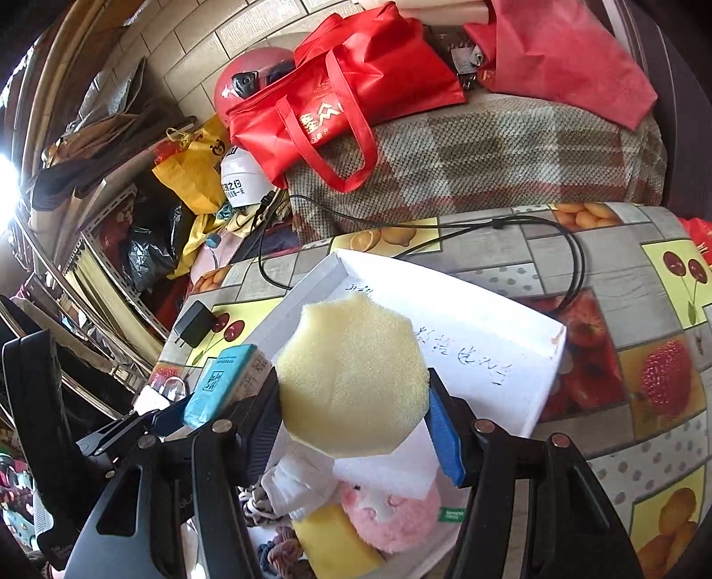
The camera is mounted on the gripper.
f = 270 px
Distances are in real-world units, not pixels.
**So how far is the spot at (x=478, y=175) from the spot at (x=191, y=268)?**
86.8 cm

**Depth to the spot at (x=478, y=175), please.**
37.2 cm

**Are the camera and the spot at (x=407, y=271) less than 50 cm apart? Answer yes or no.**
yes

